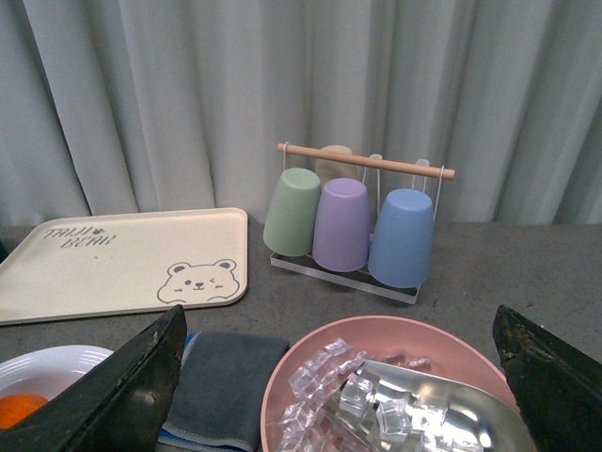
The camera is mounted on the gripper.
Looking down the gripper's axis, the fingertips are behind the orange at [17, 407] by 13 centimeters.
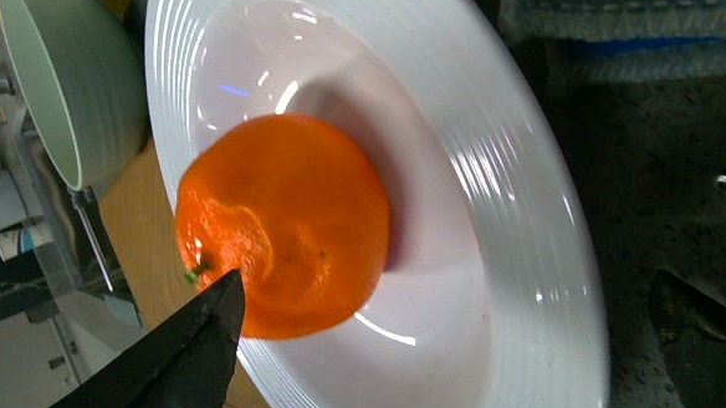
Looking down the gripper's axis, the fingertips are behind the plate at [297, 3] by 7 centimeters.
